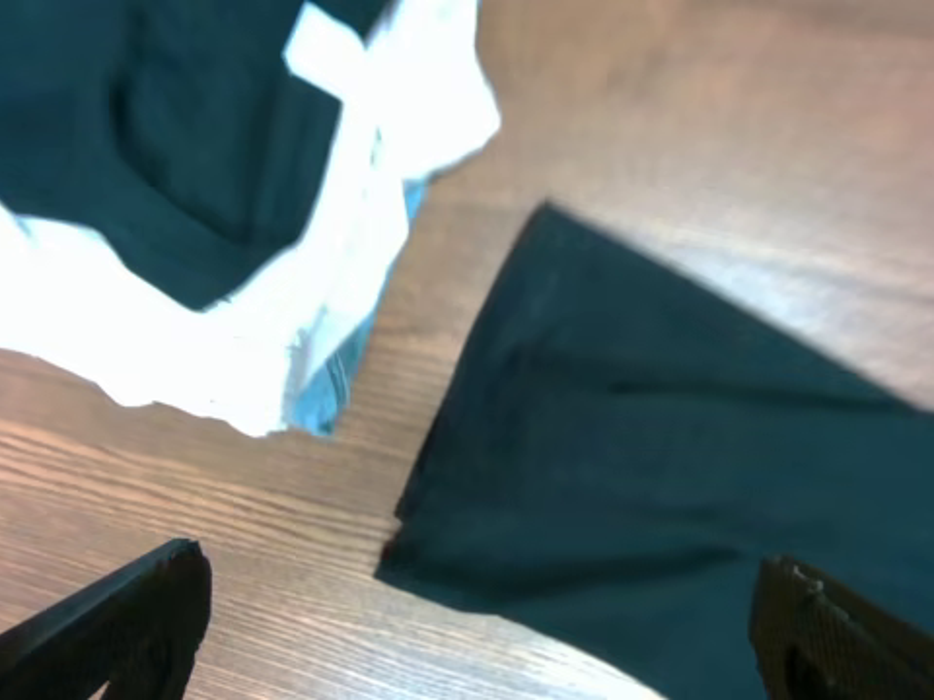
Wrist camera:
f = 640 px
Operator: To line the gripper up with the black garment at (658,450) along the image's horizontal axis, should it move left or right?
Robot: right
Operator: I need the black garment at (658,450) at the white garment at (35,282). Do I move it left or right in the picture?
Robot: left
